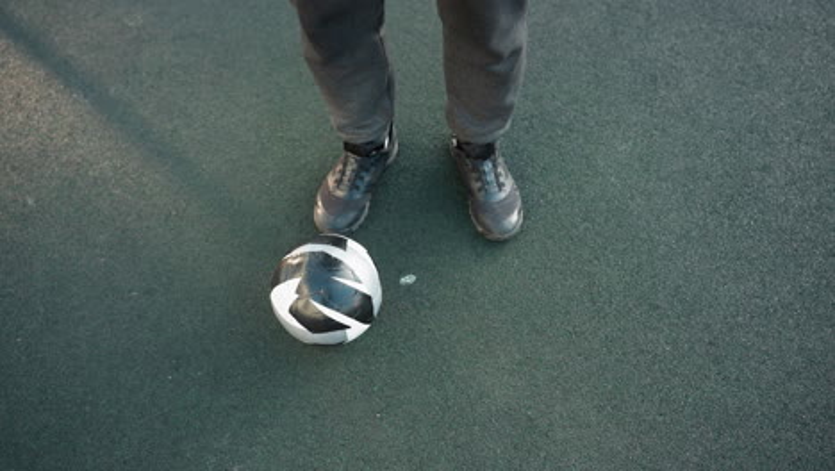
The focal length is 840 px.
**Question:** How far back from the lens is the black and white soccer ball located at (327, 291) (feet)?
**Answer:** Around 5.4 ft

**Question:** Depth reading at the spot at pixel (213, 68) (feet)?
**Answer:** Around 7.0 ft

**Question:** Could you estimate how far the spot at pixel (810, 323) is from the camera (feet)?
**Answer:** Around 5.8 ft

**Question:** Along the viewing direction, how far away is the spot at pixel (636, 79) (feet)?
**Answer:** Around 6.8 ft

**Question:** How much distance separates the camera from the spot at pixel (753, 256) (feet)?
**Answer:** Around 6.1 ft

